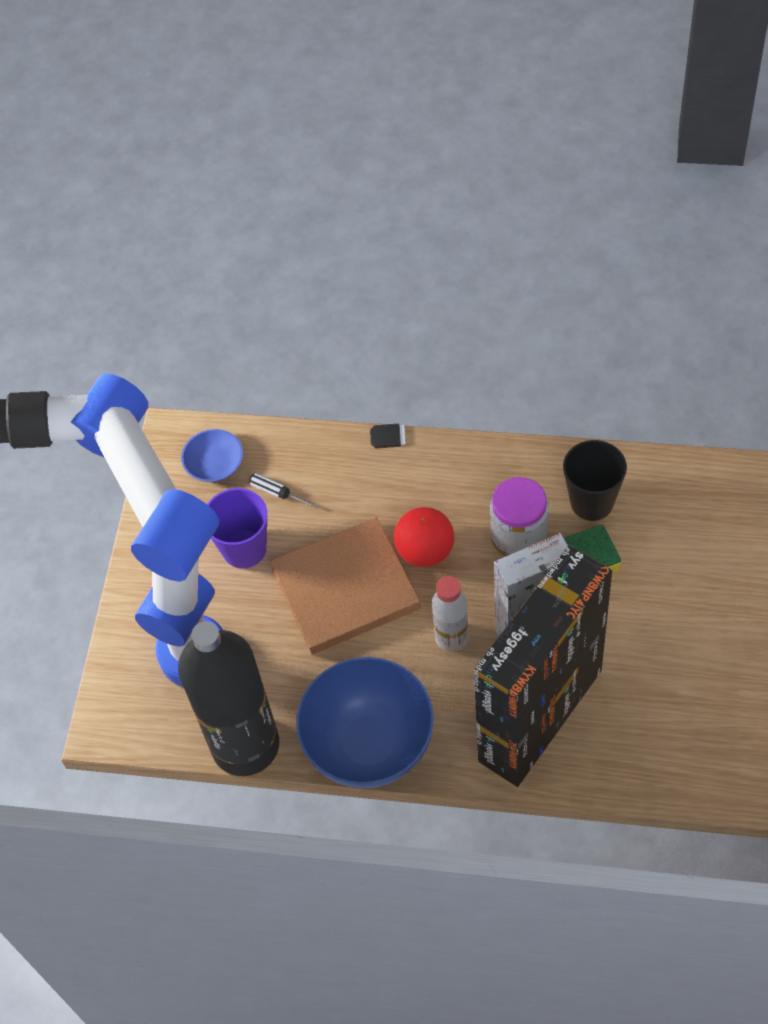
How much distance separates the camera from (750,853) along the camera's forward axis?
9.187 feet

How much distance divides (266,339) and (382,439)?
47.83 inches

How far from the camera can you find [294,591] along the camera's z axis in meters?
2.15

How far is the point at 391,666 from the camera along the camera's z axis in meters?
2.04

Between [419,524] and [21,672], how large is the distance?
1.23 m

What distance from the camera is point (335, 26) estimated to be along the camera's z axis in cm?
389.8

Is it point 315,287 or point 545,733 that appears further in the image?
point 315,287

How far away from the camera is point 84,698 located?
2110 mm

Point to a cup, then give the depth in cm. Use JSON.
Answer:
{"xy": [240, 527], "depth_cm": 221.2}

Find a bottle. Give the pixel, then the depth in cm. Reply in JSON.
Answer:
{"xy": [450, 615], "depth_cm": 202.3}

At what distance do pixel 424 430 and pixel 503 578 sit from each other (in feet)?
1.31

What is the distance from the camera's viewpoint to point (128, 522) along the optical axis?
2242mm

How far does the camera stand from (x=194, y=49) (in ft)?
12.76

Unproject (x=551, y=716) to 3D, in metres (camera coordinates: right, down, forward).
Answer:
(0.202, 0.246, 1.965)

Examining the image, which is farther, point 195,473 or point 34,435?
point 195,473

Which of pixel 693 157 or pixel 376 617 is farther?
pixel 693 157

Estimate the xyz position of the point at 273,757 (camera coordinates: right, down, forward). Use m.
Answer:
(-0.138, 0.307, 2.044)

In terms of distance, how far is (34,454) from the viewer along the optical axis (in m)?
3.33

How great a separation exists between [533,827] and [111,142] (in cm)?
188.8
